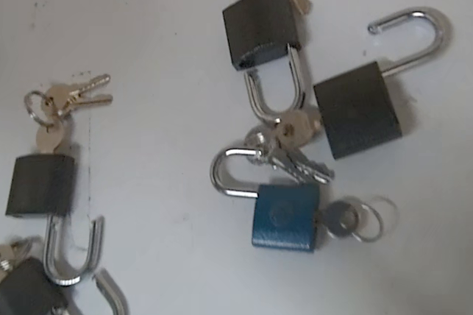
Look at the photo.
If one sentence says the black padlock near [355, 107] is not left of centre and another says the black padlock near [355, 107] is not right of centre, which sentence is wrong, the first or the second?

The second

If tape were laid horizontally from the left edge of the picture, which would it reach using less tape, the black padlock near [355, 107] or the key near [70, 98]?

The key

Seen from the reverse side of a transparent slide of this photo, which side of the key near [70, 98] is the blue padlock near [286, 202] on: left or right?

Left

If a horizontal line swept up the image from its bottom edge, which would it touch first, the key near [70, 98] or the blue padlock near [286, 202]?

The blue padlock

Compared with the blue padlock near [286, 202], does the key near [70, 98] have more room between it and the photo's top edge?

No

